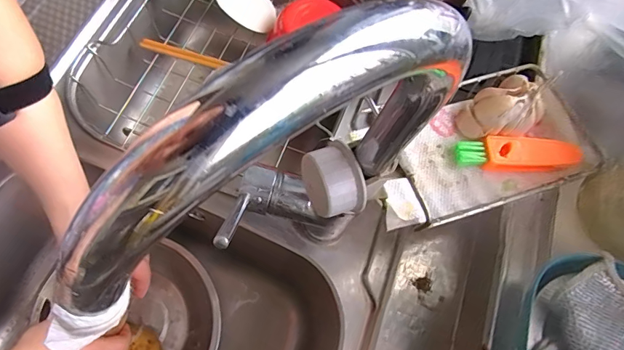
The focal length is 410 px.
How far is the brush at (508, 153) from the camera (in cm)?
33.2
